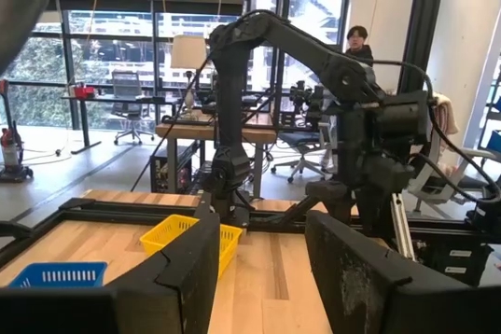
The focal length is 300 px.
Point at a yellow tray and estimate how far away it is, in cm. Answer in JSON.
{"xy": [169, 229], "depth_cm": 59.2}
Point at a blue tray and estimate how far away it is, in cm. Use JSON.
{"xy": [43, 274], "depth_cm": 43.0}
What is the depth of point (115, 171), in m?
3.578
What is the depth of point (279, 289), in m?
0.494
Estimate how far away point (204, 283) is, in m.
0.077
